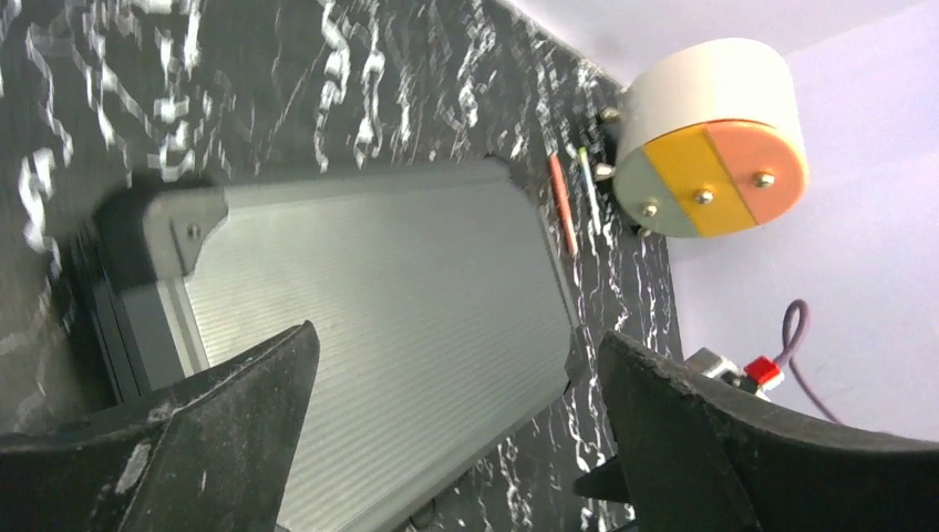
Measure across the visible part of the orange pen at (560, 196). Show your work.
True size: about 14.2 cm
Edges: (553, 153), (572, 256)
Size in pixels = sqrt((572 - 553)^2 + (256 - 153)^2) = 105 px
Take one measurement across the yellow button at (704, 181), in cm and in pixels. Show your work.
True size: about 7.2 cm
Edges: (676, 197), (725, 171)
Size in pixels = sqrt((725 - 676)^2 + (197 - 171)^2) = 55 px
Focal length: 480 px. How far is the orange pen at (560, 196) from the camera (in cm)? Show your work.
Depth = focal length * true size / size in pixels = 480 * 14.2 / 105 = 64.9 cm
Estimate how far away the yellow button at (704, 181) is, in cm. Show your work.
Depth = focal length * true size / size in pixels = 480 * 7.2 / 55 = 62.8 cm
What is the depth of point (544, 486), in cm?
52.0
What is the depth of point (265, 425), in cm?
11.1
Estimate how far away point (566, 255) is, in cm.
63.6
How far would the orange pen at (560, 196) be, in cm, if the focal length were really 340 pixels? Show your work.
Depth = focal length * true size / size in pixels = 340 * 14.2 / 105 = 46.0 cm
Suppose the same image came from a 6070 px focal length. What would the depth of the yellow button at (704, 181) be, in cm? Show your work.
Depth = focal length * true size / size in pixels = 6070 * 7.2 / 55 = 794.6 cm
